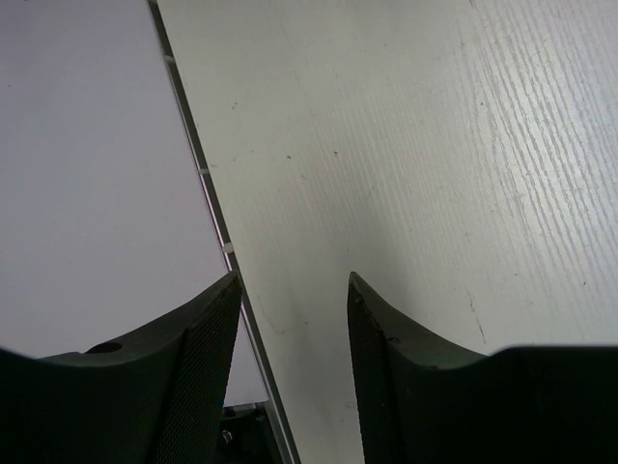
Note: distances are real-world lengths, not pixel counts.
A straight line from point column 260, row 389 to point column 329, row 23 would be 27 centimeters long.
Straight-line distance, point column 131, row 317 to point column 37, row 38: 28 centimeters.
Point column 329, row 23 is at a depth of 25 centimeters.
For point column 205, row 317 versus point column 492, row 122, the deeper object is point column 492, row 122.
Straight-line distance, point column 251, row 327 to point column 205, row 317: 21 centimeters.
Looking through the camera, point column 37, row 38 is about 35 centimeters away.
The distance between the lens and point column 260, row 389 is 30 centimeters.
